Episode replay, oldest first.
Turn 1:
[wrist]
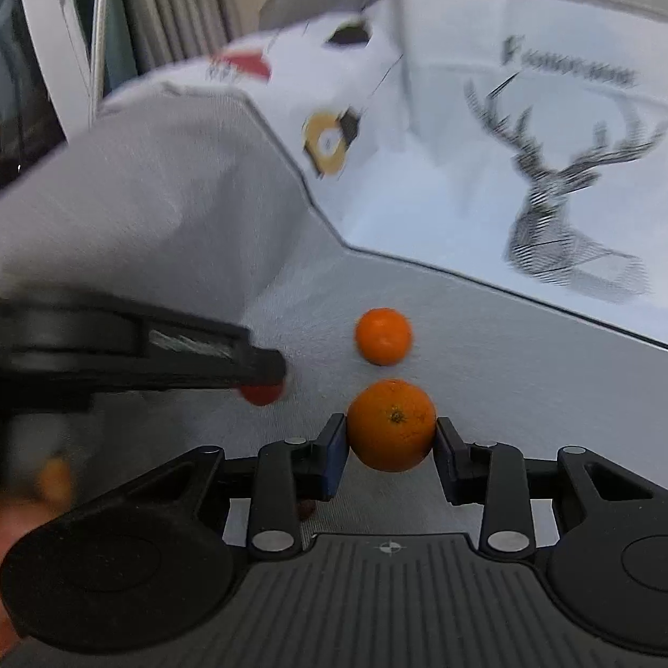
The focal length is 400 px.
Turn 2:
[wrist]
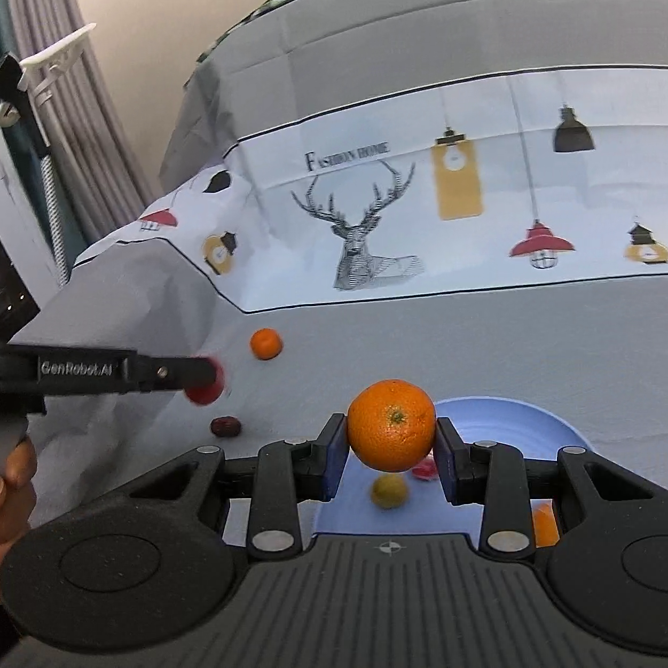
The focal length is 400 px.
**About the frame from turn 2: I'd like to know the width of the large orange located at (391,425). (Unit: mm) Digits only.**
29

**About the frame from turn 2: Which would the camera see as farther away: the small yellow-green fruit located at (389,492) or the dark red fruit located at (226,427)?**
dark red fruit

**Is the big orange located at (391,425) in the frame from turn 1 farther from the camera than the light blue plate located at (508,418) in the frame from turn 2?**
no

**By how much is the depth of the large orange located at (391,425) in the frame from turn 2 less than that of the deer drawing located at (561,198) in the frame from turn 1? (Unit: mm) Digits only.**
192

